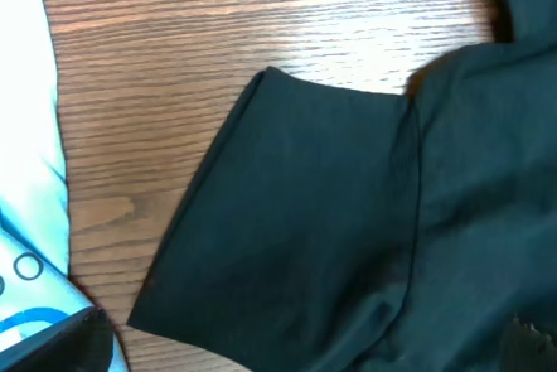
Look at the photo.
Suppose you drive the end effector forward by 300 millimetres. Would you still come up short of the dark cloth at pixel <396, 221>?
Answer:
no
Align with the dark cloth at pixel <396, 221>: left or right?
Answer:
right
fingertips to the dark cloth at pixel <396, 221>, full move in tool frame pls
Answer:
right by 48 millimetres, down by 44 millimetres, forward by 123 millimetres
